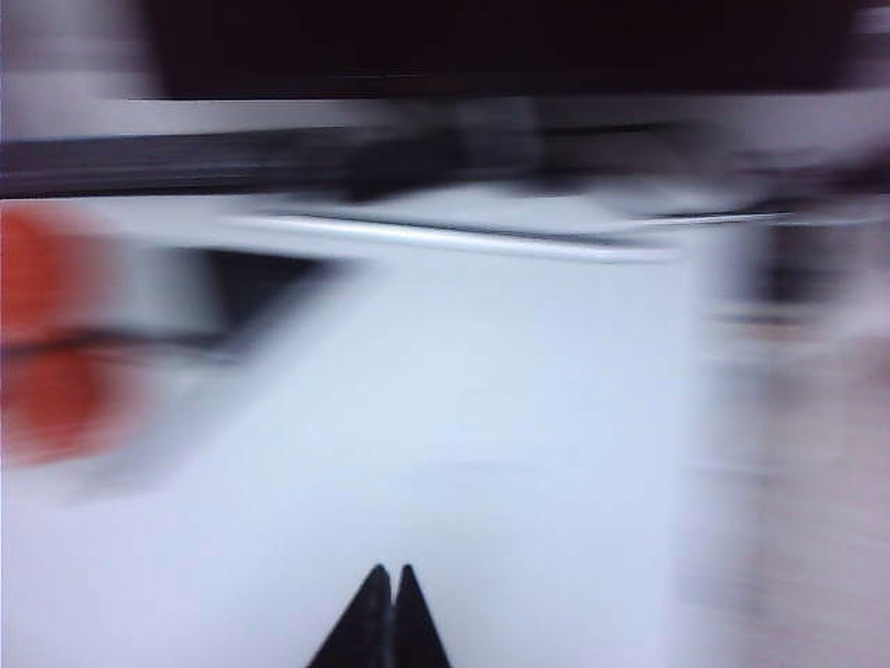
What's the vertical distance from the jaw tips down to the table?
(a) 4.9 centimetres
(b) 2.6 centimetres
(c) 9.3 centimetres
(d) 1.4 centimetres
c
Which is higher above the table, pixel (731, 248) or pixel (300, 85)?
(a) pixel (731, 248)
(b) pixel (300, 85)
b
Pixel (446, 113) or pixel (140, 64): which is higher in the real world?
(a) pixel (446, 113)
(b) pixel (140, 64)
b
